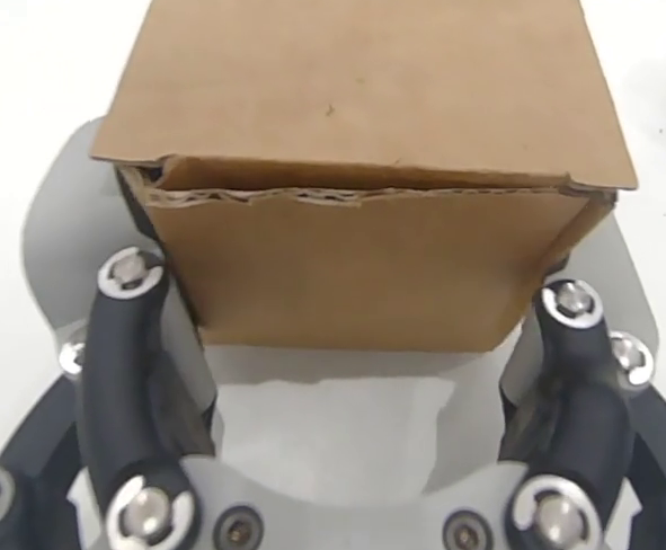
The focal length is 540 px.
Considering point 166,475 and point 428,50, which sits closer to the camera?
point 166,475

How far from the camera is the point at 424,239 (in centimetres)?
9.8

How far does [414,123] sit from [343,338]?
7.4 cm

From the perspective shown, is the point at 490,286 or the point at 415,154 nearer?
the point at 415,154

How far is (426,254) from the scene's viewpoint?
10.3 centimetres

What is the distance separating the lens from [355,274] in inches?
4.38

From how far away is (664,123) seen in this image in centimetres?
19.6

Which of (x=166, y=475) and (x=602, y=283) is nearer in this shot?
(x=166, y=475)

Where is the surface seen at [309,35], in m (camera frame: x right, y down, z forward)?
(-0.004, -0.043, 0.091)

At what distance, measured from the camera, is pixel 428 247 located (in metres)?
0.101

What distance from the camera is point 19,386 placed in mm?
143

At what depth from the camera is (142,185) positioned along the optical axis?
0.282 ft

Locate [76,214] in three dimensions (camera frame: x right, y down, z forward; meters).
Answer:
(-0.046, -0.011, 0.097)

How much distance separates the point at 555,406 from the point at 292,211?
5.0cm

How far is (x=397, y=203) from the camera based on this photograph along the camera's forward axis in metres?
0.087

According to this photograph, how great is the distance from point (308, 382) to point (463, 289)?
0.053 m

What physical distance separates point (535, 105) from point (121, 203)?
0.248ft
